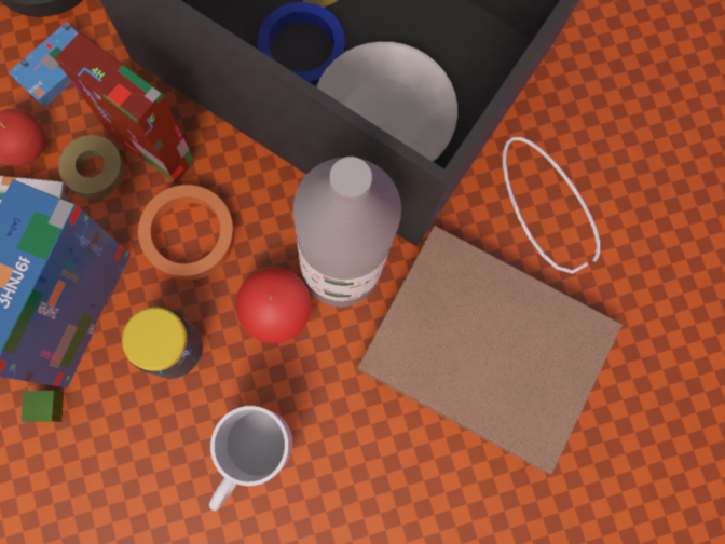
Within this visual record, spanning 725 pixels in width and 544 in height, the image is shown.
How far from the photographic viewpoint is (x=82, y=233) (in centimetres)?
68.1

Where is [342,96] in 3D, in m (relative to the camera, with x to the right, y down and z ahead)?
(-0.023, -0.201, 0.867)

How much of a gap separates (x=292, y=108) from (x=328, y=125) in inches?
1.65

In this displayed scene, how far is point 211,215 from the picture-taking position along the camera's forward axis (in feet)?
2.77

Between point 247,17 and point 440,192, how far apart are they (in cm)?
38.8

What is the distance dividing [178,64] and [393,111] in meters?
0.25

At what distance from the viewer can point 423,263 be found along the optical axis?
0.81 m

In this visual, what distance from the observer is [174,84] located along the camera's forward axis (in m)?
0.86

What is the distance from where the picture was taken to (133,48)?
831 mm

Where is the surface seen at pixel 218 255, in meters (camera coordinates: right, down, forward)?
(-0.156, -0.018, 0.812)

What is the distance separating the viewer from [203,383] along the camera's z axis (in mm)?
807

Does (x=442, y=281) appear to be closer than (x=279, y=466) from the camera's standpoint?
No

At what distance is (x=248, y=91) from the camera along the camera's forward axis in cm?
72.8

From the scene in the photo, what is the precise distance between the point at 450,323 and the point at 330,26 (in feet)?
1.21

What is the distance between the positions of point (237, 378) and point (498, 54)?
0.48m

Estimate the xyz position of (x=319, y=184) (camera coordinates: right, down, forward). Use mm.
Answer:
(-33, -67, 576)

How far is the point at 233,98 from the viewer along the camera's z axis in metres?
0.78

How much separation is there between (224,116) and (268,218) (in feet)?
0.41

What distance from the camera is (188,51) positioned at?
0.73m
